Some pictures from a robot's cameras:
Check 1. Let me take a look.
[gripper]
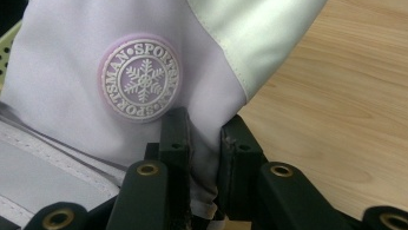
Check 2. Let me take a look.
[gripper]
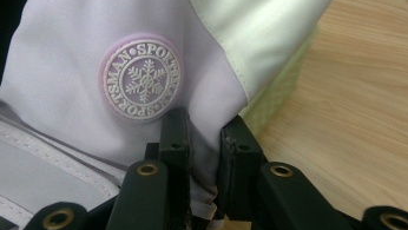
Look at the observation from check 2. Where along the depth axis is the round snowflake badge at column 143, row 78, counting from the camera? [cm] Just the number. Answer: 9.0
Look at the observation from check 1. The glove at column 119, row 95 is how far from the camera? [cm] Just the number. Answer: 9.0
